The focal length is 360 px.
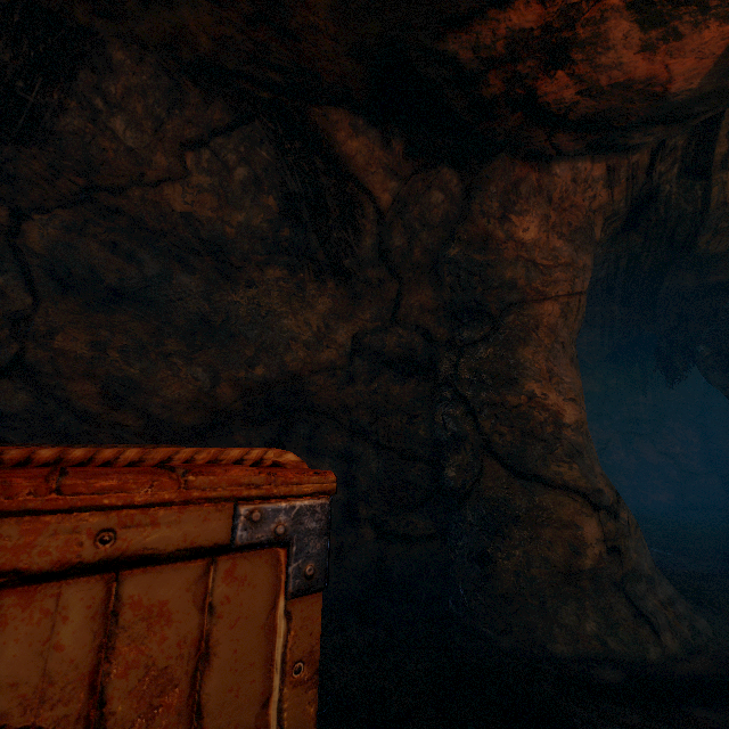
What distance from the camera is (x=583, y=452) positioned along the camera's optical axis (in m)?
3.85

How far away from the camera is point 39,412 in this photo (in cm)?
360

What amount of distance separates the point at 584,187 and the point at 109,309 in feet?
18.0

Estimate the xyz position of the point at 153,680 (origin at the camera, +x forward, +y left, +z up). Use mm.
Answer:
(652, 378, -566)

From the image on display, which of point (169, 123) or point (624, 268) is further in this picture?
point (624, 268)

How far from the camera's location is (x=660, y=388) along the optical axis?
12.3 metres

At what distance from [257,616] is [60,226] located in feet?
15.4

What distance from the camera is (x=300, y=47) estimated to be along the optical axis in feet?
10.4

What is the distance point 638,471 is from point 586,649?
36.9 feet

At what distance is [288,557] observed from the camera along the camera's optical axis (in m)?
0.81

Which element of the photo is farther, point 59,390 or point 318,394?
point 318,394

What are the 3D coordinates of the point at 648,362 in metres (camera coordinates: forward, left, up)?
(12.00, -9.36, 0.06)

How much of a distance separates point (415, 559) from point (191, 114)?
18.1 feet

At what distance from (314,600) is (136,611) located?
364mm

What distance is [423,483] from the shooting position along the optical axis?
15.1 feet

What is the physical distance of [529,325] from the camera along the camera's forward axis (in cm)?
416

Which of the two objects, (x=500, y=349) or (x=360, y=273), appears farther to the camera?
(x=360, y=273)

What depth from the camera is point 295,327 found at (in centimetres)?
449

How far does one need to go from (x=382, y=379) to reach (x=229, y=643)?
4.27 metres

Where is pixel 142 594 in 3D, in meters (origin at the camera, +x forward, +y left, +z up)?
(0.66, 0.40, -0.42)

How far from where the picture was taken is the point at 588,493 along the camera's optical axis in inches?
140

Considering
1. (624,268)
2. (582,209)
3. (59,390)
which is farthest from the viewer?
(624,268)

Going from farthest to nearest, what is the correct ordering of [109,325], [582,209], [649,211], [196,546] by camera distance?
1. [649,211]
2. [582,209]
3. [109,325]
4. [196,546]
